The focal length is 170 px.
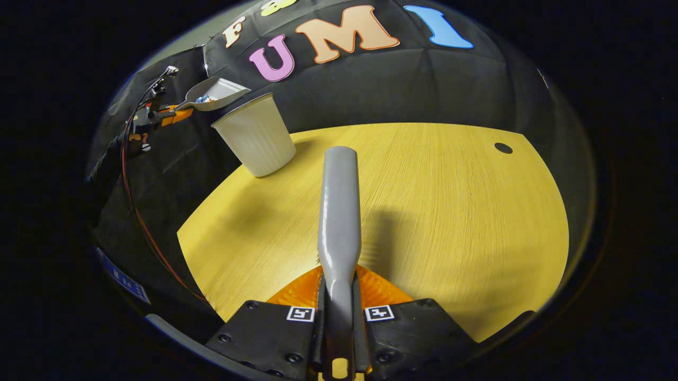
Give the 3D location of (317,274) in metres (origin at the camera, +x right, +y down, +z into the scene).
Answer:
(-0.018, 0.071, 0.118)

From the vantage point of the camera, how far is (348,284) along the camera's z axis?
100 mm

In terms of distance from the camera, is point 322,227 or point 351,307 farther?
point 322,227

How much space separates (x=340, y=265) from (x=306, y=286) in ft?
0.10

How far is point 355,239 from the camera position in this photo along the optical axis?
0.12 meters

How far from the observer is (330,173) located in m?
0.15

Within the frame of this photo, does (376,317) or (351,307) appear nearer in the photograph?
(376,317)

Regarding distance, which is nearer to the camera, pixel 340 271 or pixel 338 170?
pixel 340 271

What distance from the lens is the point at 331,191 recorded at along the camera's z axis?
13.8 cm

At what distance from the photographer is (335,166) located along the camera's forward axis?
0.498 feet

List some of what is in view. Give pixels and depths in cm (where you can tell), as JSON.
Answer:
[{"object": "table", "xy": [450, 211]}, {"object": "dustpan", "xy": [214, 96]}, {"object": "broom", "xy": [339, 211], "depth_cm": 12.9}, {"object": "bin", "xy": [257, 138]}]

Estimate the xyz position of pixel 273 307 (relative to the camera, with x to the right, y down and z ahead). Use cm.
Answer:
(-3.5, 6.7, 6.6)

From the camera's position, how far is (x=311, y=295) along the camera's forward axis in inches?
3.53

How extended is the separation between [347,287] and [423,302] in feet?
0.17

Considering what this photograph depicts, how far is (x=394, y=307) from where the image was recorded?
66 millimetres

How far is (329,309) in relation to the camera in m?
0.09

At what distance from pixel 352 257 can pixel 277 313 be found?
0.07 meters

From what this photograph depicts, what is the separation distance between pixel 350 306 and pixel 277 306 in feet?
0.16
